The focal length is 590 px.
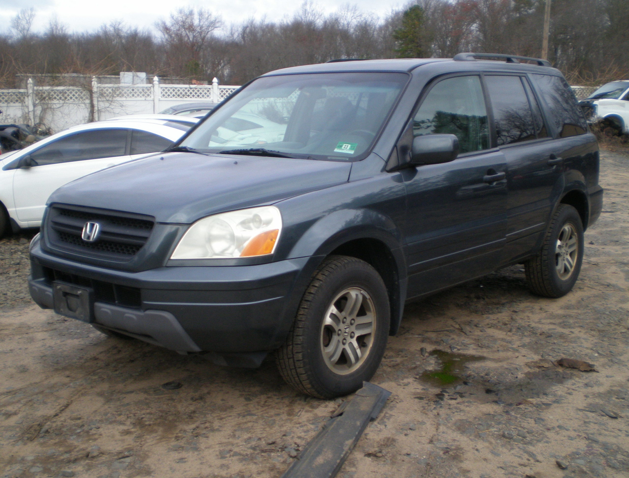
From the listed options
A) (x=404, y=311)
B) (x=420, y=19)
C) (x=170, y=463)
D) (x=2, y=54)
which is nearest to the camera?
(x=170, y=463)

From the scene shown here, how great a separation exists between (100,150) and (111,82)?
63.6ft

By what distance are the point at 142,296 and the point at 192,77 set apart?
1326 inches

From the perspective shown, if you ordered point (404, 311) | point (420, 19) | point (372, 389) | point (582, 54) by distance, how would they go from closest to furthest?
point (372, 389) < point (404, 311) < point (582, 54) < point (420, 19)

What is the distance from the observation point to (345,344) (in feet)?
10.3

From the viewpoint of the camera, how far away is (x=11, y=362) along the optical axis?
378 cm

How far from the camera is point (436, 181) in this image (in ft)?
11.8

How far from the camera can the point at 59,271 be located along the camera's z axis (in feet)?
10.1

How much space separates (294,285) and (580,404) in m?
1.71

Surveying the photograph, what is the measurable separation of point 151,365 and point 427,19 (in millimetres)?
50912

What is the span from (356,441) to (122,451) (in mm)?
1070

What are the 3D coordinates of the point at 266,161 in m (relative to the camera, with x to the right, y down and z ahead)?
(-0.27, -0.44, 3.39)

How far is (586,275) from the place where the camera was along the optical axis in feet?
18.9

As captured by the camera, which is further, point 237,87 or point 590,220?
point 237,87

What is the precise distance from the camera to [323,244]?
2883mm

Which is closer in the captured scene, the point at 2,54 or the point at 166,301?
the point at 166,301

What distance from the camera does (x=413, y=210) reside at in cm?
345

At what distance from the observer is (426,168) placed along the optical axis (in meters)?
3.57

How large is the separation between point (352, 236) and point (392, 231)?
1.14 ft

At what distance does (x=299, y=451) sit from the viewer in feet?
8.88

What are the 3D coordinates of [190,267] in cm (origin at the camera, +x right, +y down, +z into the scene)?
(-56, 13, 269)

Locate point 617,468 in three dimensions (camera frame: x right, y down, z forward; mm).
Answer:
(1316, 996, 2584)

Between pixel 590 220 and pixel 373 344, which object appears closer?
pixel 373 344
